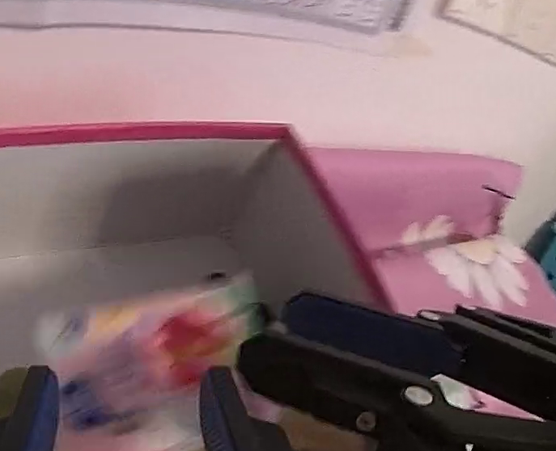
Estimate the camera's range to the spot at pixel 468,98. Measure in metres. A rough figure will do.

0.41

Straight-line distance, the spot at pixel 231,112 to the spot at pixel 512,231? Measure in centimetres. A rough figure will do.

61

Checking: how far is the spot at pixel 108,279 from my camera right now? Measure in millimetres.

261

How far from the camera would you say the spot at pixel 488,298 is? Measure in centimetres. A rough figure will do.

42

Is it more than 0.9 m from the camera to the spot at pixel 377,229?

no

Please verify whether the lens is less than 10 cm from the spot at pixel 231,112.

no

